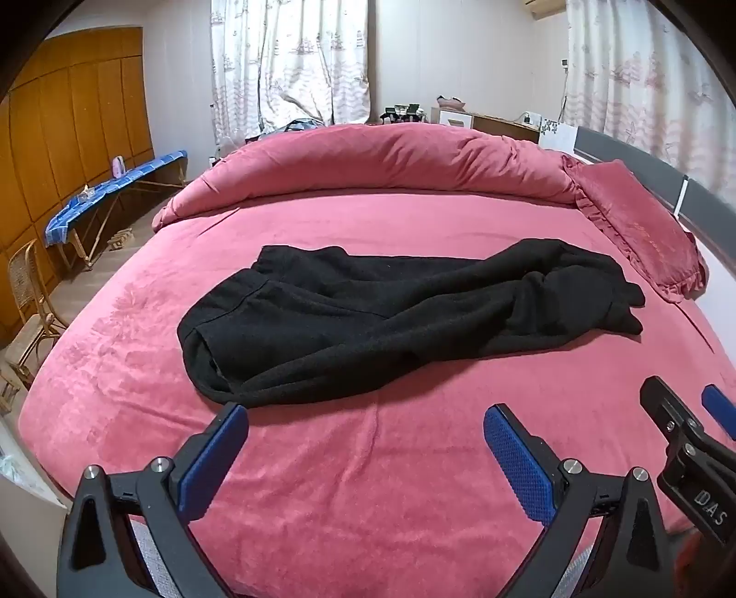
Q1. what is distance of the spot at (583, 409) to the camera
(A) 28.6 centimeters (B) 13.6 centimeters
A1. A

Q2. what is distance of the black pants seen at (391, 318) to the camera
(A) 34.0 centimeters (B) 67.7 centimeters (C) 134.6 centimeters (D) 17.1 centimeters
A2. A

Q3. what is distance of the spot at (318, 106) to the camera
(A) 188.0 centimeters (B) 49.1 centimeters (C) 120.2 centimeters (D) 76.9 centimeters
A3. A

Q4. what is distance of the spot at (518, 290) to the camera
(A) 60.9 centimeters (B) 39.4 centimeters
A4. B

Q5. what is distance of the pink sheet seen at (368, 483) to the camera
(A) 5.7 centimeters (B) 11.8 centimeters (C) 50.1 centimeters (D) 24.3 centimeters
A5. D

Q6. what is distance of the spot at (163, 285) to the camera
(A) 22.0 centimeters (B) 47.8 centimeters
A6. B

